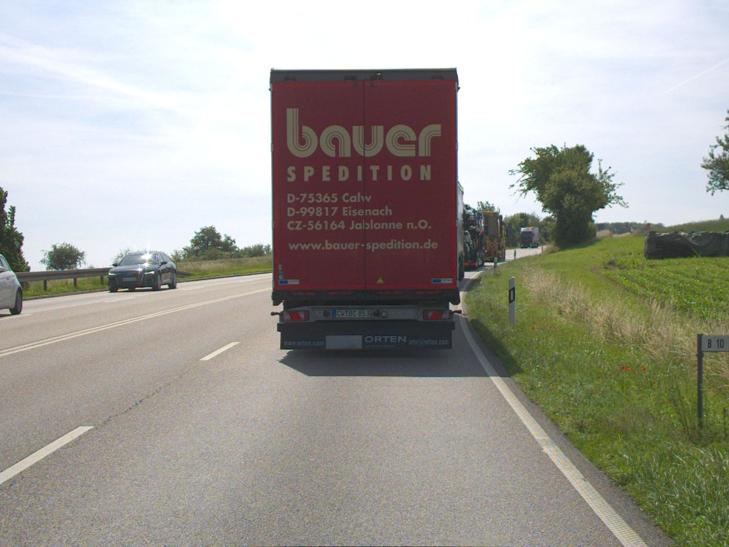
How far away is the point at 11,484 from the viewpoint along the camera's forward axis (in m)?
10.1

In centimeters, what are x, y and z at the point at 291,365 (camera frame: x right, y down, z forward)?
(-94, 118, 2008)

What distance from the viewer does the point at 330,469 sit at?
10.9 meters

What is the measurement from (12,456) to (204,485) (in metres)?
2.08

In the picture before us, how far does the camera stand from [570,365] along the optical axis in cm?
1836

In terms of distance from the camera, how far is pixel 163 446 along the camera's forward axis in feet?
39.0

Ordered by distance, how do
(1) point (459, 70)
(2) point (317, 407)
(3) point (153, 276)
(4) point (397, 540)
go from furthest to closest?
1. (3) point (153, 276)
2. (1) point (459, 70)
3. (2) point (317, 407)
4. (4) point (397, 540)

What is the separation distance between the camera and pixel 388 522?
28.6 feet

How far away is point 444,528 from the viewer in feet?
28.1

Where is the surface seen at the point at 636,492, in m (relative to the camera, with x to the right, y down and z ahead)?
(1.71, 1.37, 9.81)

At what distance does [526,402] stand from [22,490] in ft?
22.1

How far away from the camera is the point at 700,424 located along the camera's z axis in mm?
12198

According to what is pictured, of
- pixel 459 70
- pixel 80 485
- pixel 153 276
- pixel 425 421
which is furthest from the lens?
pixel 153 276

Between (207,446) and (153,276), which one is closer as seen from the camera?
(207,446)

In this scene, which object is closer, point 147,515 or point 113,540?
point 113,540

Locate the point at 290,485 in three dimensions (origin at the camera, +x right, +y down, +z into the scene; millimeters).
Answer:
(-475, 1343, 9953)

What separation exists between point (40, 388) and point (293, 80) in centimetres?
587

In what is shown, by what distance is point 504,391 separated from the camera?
1652cm

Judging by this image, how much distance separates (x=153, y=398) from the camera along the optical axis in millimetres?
15802

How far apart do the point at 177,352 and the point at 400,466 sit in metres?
12.1

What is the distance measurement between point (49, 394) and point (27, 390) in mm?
726

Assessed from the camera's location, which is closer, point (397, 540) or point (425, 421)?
point (397, 540)

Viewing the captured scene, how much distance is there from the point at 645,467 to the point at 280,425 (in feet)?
13.5
